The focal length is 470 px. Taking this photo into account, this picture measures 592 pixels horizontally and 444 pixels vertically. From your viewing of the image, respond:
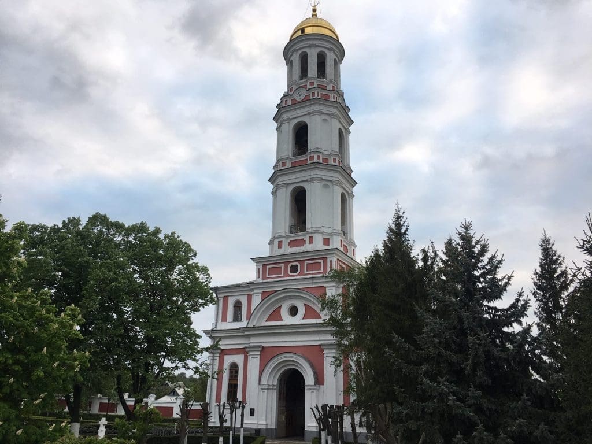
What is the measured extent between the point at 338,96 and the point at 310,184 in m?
6.81

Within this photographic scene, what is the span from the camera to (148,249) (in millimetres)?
21188

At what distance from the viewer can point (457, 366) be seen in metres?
13.1

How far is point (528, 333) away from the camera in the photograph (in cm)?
1269

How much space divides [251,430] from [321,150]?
1671cm

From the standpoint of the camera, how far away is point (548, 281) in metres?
16.5

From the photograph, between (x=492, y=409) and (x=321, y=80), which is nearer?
(x=492, y=409)

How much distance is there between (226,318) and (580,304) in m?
20.7

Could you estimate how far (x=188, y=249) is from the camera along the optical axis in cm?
2255

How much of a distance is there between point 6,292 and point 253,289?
17.9m

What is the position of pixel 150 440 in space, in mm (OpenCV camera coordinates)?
(-6049, 9044, 19344)

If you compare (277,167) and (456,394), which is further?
(277,167)

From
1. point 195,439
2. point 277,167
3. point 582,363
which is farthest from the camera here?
point 277,167

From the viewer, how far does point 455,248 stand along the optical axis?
1448 cm

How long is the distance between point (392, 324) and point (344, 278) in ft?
21.5

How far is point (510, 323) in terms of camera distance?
13.3m

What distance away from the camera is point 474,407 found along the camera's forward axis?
40.6ft

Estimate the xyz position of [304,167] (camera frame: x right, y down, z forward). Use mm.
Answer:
(522, -3364, 29047)

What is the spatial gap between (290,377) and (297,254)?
731cm

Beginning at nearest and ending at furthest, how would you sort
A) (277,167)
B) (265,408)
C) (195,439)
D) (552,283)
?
(552,283) → (195,439) → (265,408) → (277,167)

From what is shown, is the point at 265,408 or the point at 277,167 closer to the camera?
the point at 265,408

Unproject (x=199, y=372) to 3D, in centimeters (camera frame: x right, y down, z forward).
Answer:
(-435, 674, 2097)

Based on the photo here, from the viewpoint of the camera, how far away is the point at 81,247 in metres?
19.7
